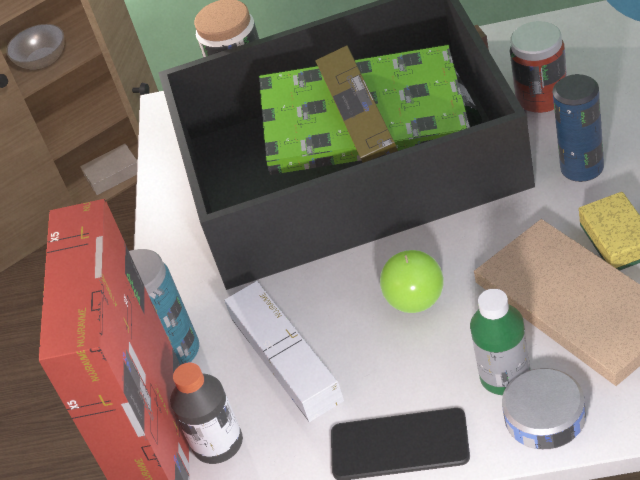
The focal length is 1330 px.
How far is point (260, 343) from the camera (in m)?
1.508
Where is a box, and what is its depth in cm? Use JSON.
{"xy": [356, 105], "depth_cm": 160.8}
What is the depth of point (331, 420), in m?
1.462
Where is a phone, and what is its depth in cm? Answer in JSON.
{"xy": [399, 444], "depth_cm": 141.3}
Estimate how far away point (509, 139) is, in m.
1.573
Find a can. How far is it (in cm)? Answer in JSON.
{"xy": [578, 127], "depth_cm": 155.9}
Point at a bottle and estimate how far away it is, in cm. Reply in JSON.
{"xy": [205, 415], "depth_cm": 139.2}
